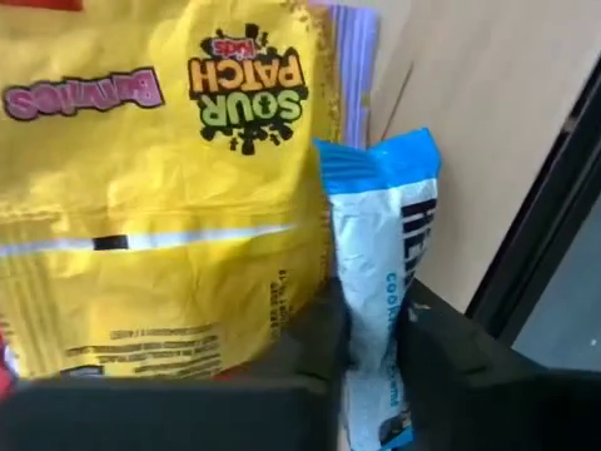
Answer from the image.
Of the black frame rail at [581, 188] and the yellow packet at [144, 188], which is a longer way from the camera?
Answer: black frame rail
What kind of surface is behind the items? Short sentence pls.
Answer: It's a plain, light beige surface.
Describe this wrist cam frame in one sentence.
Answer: A dark gripper is at a blue-and-white wrapped bar, next to a yellow Sour Patch Kids bag that appears upside down.
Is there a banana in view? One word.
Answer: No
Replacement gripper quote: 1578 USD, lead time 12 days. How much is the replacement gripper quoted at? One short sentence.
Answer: The replacement gripper is quoted at 1578 USD.
